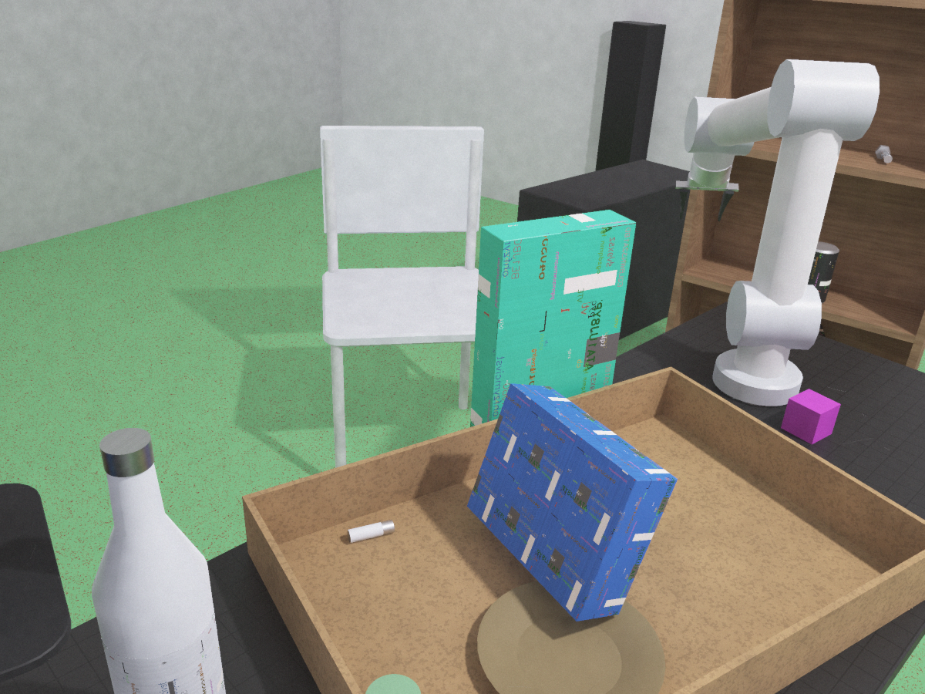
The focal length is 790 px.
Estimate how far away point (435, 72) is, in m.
4.326
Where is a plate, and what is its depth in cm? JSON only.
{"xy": [566, 648], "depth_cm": 73.8}
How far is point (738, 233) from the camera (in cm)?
190.1
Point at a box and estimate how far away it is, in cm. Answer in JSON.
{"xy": [549, 305], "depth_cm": 94.6}
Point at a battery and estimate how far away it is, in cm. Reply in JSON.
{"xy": [371, 530], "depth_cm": 86.0}
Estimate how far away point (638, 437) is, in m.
1.065
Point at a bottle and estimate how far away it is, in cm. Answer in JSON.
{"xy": [152, 584], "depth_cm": 51.9}
